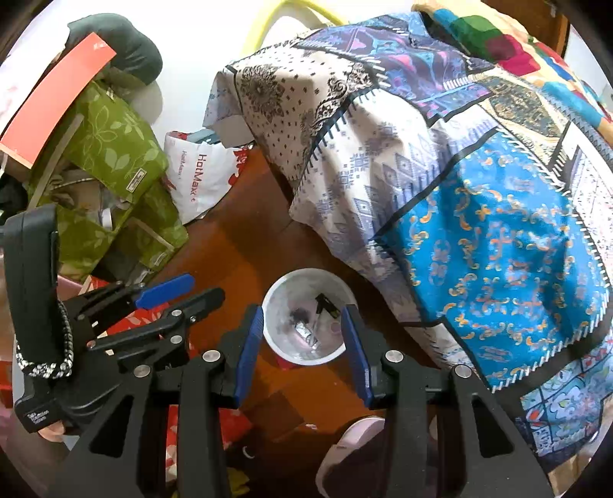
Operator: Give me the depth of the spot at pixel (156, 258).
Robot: I'd estimate 72.6 centimetres.
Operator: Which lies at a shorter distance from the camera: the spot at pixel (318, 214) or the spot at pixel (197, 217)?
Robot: It's the spot at pixel (318, 214).
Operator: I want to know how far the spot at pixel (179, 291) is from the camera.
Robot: Approximately 18.0 centimetres.
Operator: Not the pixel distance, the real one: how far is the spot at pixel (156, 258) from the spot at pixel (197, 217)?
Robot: I'd say 21.2 centimetres.
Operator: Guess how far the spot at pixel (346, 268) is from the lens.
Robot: Looks like 63.3 centimetres.
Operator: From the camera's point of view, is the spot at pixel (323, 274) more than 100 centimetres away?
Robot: no
